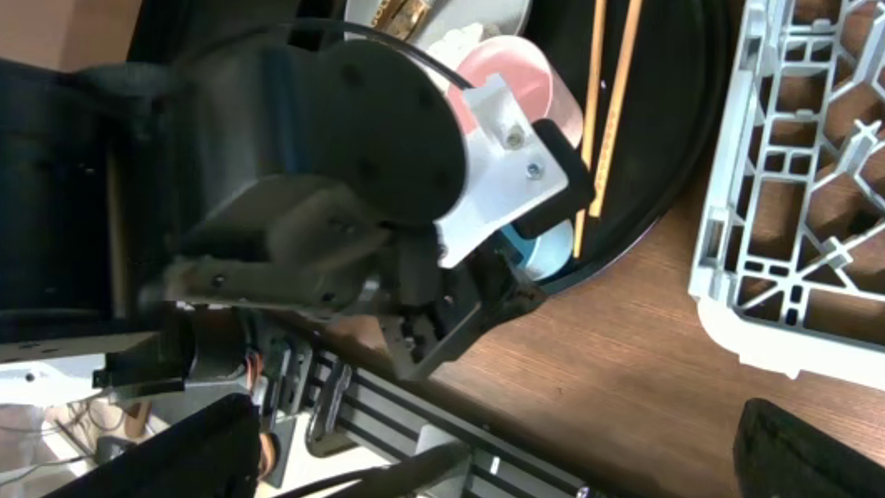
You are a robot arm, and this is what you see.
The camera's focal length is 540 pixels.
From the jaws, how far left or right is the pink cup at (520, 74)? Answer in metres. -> Right: 0.014 metres.
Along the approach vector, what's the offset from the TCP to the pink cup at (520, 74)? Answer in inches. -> Approximately 11.0 inches.
